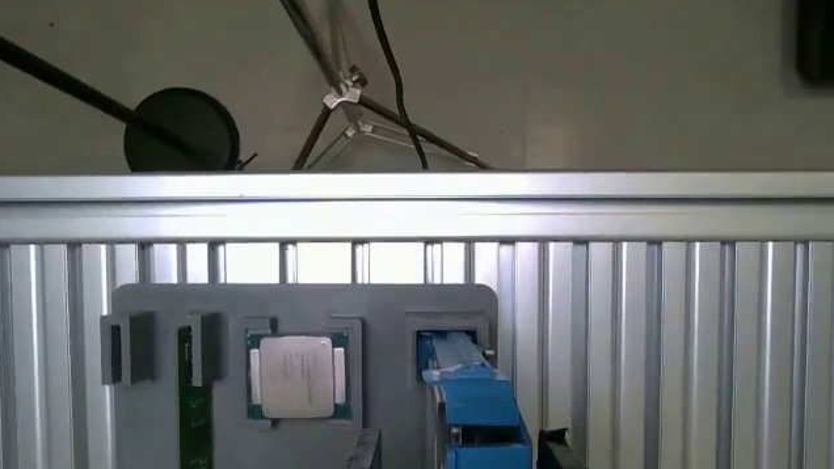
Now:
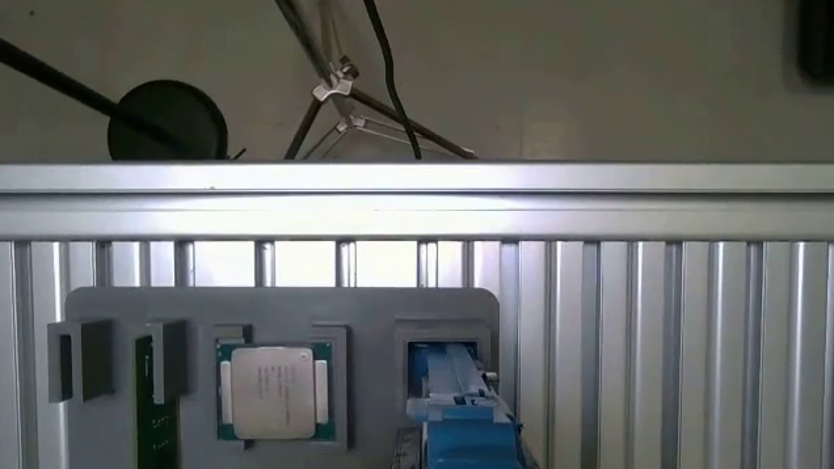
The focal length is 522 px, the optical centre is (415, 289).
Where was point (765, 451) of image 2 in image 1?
[738, 430]
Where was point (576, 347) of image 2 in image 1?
[567, 337]
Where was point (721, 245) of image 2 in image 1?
[698, 245]
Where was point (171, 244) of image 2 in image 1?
[204, 245]
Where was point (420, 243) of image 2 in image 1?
[426, 244]
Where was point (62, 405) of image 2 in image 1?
[108, 387]
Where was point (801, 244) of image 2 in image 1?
[770, 244]
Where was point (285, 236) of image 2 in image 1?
[306, 238]
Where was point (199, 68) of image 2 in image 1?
[212, 76]
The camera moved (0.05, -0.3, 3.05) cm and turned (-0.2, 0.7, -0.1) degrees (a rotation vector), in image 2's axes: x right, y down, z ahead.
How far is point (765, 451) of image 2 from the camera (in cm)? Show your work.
Match in image 1: (738, 430)
Lens distortion: small
With the camera's turn undone = (738, 430) rotated by (0.2, -0.7, 0.1) degrees = (729, 428)
Parallax in x = 729 - 765 = -36 px
Pixels from centre = 729 - 415 = 314 px
Depth = (focal length · move right - pixels from centre · move ahead) / parallax = (522 · 0.05 - 314 · 3.05) / (-36) = (26.1 - 957.7) / (-36) = -931.6 / (-36) = 25.9 cm
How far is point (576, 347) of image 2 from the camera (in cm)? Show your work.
Match in image 1: (567, 337)
Lens distortion: small
With the camera's turn undone = (567, 337) rotated by (0.2, -0.7, 0.1) degrees = (560, 335)
Parallax in x = 560 - 576 = -16 px
Pixels from centre = 560 - 415 = 145 px
Depth = (focal length · move right - pixels from centre · move ahead) / parallax = (522 · 0.05 - 145 · 3.05) / (-16) = (26.1 - 442.25) / (-16) = -416.15 / (-16) = 26.0 cm
